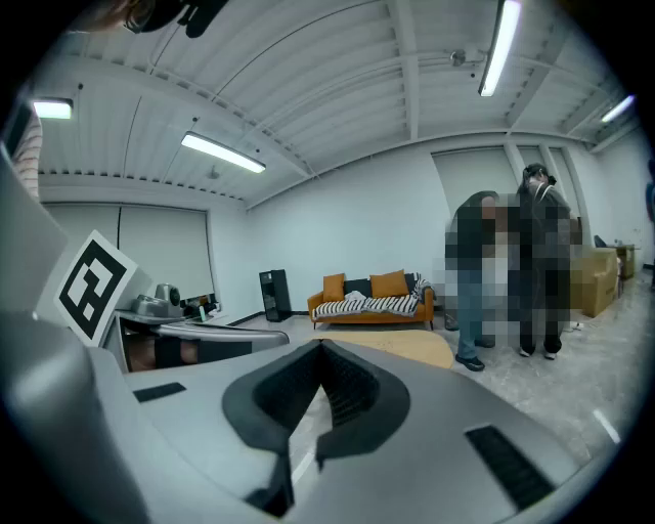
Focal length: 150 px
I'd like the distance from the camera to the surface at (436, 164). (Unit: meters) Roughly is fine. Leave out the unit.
2.0
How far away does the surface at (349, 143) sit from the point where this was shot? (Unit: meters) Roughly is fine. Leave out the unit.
2.2
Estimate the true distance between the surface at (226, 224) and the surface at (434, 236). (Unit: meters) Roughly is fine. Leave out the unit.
4.0
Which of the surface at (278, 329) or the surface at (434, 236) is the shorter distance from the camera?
surface at (434, 236)
